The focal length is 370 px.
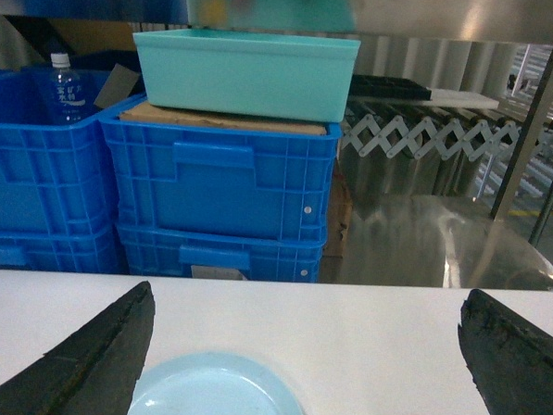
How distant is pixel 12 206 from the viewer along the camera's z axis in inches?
19.50

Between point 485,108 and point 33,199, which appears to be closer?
point 33,199

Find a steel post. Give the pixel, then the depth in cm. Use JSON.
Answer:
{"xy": [526, 131], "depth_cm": 117.2}

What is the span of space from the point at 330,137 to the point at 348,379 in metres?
0.284

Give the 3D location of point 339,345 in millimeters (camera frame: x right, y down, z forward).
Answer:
(74, 163, 435)

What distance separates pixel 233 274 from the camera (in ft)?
1.869

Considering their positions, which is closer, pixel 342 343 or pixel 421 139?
pixel 342 343

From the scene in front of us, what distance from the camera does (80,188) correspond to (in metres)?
0.486

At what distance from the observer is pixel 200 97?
1.759ft

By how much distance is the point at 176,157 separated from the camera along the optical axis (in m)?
0.479

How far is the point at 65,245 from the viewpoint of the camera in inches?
20.54

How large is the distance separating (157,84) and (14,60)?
1050 mm

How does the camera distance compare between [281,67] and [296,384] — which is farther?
[281,67]

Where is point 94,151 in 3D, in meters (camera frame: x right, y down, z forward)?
(-0.243, -0.075, 0.495)

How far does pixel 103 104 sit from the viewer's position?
625mm

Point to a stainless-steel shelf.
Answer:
[453, 20]

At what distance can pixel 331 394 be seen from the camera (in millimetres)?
374

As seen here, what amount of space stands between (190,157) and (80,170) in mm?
144

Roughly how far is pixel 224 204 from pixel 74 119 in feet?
1.555
